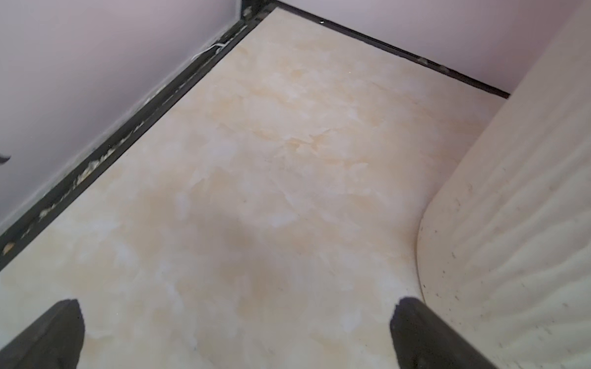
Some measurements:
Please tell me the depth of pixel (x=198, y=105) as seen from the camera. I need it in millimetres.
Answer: 337 millimetres
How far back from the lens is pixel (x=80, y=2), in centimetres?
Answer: 24.3 centimetres
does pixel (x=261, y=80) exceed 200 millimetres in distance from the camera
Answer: yes
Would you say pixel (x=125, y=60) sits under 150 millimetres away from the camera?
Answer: no
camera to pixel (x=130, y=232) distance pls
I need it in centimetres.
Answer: 25.5 centimetres
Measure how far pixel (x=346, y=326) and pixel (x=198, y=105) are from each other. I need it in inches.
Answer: 9.2 inches
